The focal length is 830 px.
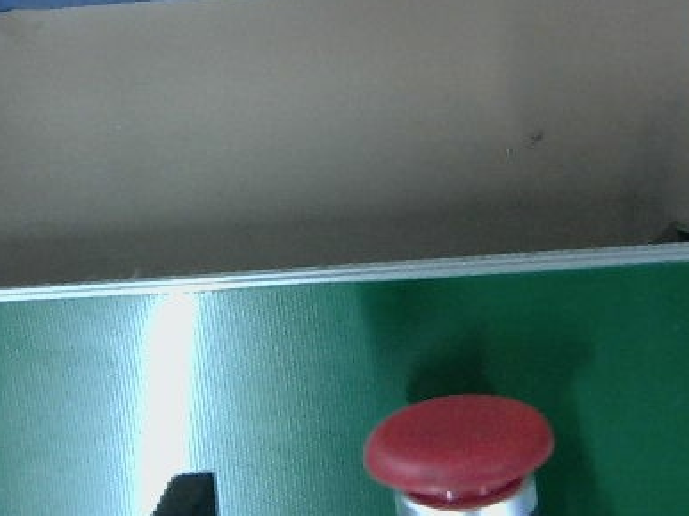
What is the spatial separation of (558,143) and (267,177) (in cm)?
9.3

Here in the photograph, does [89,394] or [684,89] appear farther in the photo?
[684,89]

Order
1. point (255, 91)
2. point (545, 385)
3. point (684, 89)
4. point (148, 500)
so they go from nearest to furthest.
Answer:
point (545, 385)
point (148, 500)
point (684, 89)
point (255, 91)

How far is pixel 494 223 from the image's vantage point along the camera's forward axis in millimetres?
257

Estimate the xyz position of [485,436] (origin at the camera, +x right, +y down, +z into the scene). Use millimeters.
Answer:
(29, 37, 175)

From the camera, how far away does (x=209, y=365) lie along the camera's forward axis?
8.04 inches

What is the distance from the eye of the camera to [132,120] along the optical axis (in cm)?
27.5

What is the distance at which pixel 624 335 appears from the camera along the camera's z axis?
0.611 ft

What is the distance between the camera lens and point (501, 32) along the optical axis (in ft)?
0.823

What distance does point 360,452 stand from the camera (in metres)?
0.200

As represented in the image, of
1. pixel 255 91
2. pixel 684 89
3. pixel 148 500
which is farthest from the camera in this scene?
pixel 255 91

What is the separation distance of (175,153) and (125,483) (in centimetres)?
10.9

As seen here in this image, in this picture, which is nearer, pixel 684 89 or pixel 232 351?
pixel 232 351

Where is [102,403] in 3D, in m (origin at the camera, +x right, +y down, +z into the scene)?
(-0.059, 0.035, 0.210)

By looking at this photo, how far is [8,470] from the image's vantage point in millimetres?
216

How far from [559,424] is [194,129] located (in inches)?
5.91

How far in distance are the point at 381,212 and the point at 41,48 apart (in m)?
0.126

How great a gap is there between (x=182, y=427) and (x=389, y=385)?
5.2cm

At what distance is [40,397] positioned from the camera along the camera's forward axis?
213mm

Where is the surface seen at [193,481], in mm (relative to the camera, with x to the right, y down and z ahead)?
(-26, 38, 146)

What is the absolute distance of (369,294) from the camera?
7.68 inches

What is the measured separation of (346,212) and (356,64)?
0.155ft

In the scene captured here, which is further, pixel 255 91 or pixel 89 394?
pixel 255 91
